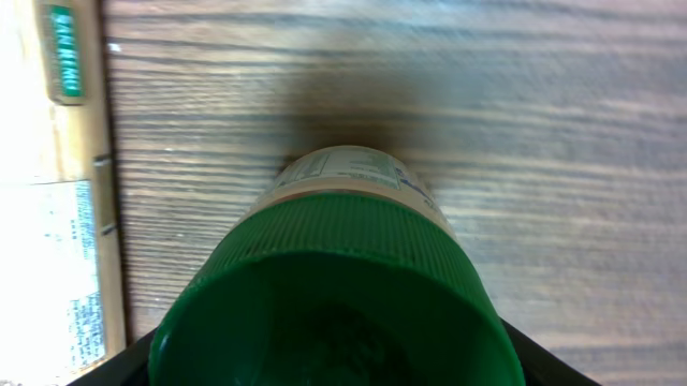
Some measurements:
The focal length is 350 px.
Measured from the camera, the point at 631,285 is thirteen centimetres away.
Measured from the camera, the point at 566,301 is fourteen centimetres away.
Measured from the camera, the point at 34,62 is eleven centimetres away.
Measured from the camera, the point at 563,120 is twelve centimetres away.
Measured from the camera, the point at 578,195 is thirteen centimetres away.
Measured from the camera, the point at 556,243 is thirteen centimetres away.
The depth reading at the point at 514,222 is thirteen centimetres.
